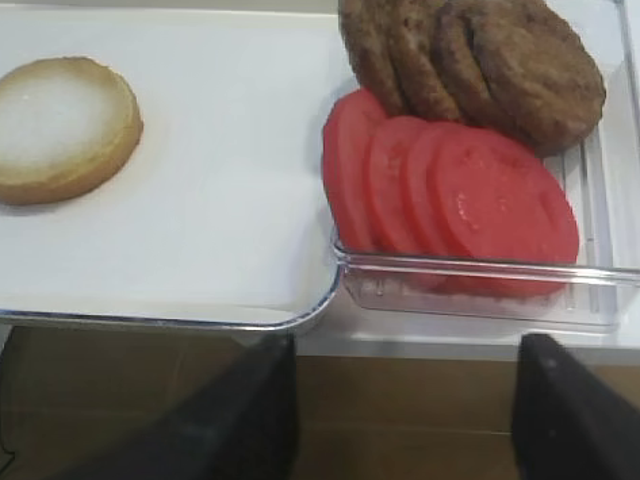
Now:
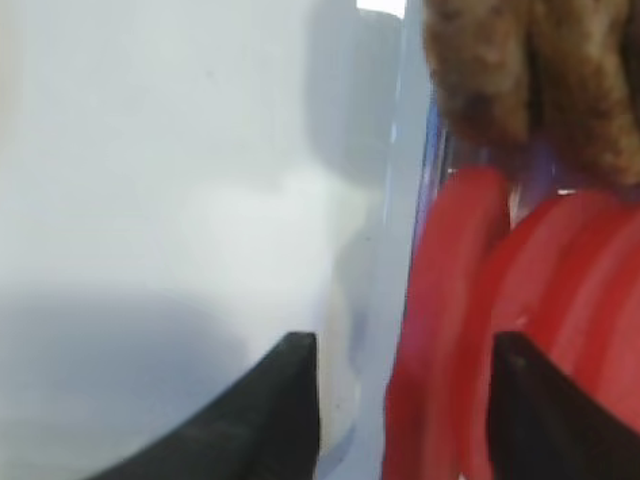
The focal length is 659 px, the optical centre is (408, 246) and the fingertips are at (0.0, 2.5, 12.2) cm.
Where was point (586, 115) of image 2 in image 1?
[416, 75]
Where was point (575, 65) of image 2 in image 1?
[407, 54]
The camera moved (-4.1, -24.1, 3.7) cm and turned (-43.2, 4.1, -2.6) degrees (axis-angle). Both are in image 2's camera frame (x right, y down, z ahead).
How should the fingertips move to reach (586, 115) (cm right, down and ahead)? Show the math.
Match in image 1: (416, 75)
Lens distortion: small
Corrected for the turn = (416, 75) rotated by (43.2, -4.1, 2.6) degrees = (385, -800)
Shift in y = -800 - 115 = -915 px
Pixels from centre = -800 - 246 = -1046 px
Depth = (focal length · move down - pixels from centre · move ahead) / shift = (659 · (-24.1) - (-1046) · 3.7) / (-915) = (-15881.9 - (-3870.2)) / (-915) = -12011.7 / (-915) = 13.1 cm
Right of the camera = (x - centre x) · depth / focal length = (586 - 408) · 13.1 / 659 = 3.5 cm
Down from the camera = (y - centre y) · depth / focal length = (115 - 246) · 13.1 / 659 = -2.6 cm
From the fingertips = (right, down, depth) - fingertips = (3.5, -2.6, 13.1) - (0.0, 2.5, 12.2) = (3.5, -5.1, 0.9) cm
Between the fingers? no
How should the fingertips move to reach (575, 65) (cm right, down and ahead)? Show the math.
Match in image 1: (407, 54)
Lens distortion: small
Corrected for the turn = (407, 54) rotated by (43.2, -4.1, 2.6) degrees = (370, -874)
Shift in y = -874 - 65 = -939 px
Pixels from centre = -874 - 246 = -1120 px
Depth = (focal length · move down - pixels from centre · move ahead) / shift = (659 · (-24.1) - (-1120) · 3.7) / (-939) = (-15881.9 - (-4144)) / (-939) = -11737.9 / (-939) = 12.5 cm
Right of the camera = (x - centre x) · depth / focal length = (575 - 408) · 12.5 / 659 = 3.2 cm
Down from the camera = (y - centre y) · depth / focal length = (65 - 246) · 12.5 / 659 = -3.4 cm
From the fingertips = (right, down, depth) - fingertips = (3.2, -3.4, 12.5) - (0.0, 2.5, 12.2) = (3.2, -5.9, 0.3) cm
Between the fingers? no
